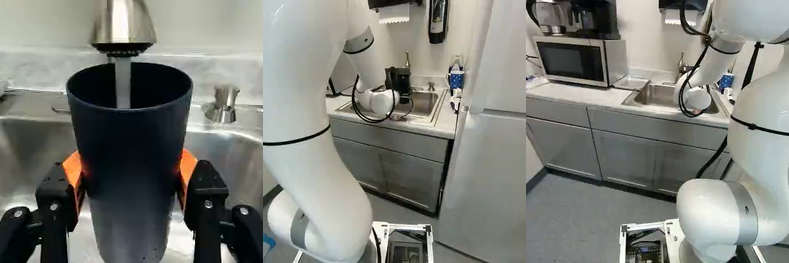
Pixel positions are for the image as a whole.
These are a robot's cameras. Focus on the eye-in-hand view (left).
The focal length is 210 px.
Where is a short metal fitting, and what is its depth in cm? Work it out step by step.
Pixel: (223, 104)
Edges: (218, 123), (224, 86)
Size in pixels = sqrt((224 - 218)**2 + (123 - 86)**2) = 37 px
Actual size ~ 6.4 cm
Distance = focal length * actual size / size in pixels = 210 * 6.4 / 37 = 36.3 cm
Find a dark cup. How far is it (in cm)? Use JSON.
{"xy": [130, 169], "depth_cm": 11.5}
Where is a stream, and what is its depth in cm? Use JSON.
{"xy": [123, 81], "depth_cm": 16.2}
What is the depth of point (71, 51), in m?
0.458
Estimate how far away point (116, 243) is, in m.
0.157
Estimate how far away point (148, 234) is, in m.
0.154
